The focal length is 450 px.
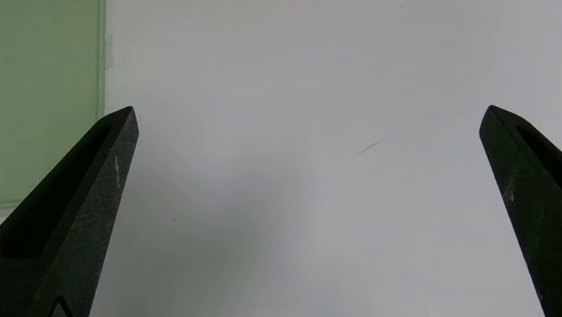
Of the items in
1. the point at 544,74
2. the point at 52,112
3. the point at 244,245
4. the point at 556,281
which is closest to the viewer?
the point at 556,281

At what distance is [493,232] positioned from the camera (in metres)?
0.33

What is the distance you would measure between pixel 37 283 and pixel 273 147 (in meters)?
0.28

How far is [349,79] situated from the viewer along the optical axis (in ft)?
1.18

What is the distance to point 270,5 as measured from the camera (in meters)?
0.38

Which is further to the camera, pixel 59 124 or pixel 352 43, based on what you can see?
pixel 352 43

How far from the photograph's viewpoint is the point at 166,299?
301 mm

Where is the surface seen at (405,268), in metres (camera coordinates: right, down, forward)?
(0.085, 0.075, 0.315)

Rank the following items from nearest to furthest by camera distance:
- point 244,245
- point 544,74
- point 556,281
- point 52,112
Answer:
point 556,281 → point 244,245 → point 52,112 → point 544,74

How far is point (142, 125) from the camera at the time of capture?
1.110 feet

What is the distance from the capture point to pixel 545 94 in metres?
0.36

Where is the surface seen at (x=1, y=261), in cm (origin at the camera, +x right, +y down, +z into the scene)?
(-4.4, 1.6, 7.0)

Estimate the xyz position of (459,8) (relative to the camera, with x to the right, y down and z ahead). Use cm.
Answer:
(15.3, -12.9, 38.5)

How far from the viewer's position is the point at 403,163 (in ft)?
1.11

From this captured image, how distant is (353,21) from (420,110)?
94mm

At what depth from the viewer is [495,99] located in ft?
1.18

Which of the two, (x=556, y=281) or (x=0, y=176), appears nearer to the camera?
(x=556, y=281)

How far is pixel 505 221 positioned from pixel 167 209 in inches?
9.52

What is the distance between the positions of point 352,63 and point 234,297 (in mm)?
201

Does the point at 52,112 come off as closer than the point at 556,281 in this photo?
No

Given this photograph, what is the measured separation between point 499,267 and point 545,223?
0.25 meters

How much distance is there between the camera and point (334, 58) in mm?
364

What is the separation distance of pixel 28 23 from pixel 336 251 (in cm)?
30.7
